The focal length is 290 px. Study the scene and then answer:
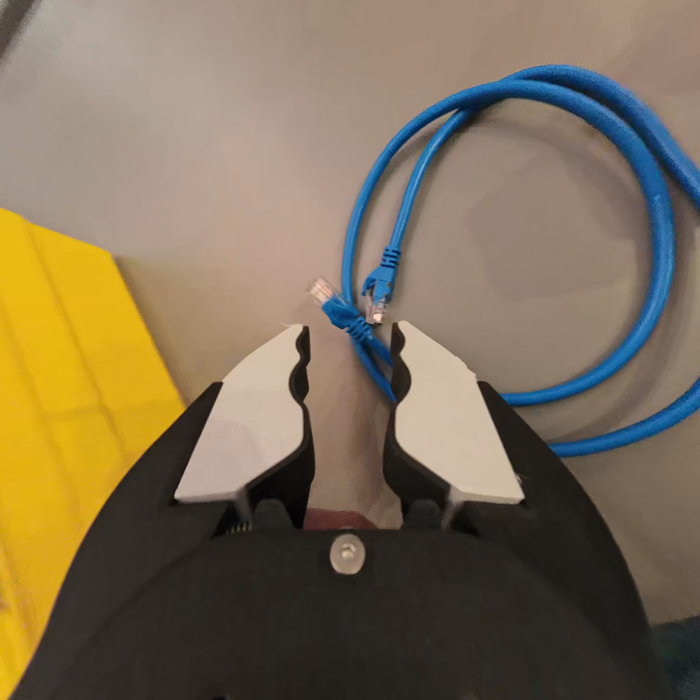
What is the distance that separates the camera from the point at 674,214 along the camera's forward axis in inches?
4.69

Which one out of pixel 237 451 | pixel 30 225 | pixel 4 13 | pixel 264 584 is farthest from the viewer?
pixel 4 13

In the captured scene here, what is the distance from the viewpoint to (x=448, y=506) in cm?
6.3

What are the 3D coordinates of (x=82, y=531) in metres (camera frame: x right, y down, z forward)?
(-0.107, 0.073, 0.118)

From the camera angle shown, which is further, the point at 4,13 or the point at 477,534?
the point at 4,13

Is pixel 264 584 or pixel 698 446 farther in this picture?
pixel 698 446

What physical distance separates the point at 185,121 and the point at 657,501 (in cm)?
34.0

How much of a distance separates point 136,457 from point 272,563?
146 mm

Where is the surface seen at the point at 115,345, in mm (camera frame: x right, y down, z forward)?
(-145, -3, 182)

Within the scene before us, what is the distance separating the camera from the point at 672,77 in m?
0.12

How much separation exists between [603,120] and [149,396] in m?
0.26

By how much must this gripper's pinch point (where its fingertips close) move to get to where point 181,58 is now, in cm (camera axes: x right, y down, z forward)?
(-11.7, -19.3, 6.2)

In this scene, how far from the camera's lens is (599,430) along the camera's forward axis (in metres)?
0.13

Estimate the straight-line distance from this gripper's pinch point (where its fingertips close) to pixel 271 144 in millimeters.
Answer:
133

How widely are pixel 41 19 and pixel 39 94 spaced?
0.06 m

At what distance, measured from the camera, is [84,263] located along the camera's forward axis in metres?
0.20

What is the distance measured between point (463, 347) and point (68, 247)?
0.833 ft

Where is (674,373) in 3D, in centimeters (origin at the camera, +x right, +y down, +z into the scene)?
(13.3, 1.0, 12.0)

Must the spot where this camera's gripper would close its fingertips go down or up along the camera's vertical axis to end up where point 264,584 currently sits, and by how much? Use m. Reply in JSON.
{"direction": "down", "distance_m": 0.047}

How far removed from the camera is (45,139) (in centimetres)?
25.7

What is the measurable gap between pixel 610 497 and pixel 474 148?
17.2 cm

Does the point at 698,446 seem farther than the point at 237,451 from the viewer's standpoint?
Yes

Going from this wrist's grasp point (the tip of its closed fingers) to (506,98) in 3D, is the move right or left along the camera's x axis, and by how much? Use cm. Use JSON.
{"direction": "right", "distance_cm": 7.0}

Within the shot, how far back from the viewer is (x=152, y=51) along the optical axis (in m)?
0.21

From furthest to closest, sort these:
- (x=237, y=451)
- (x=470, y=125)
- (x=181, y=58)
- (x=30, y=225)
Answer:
1. (x=181, y=58)
2. (x=30, y=225)
3. (x=470, y=125)
4. (x=237, y=451)

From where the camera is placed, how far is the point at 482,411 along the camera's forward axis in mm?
81

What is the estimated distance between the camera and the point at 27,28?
0.26 metres
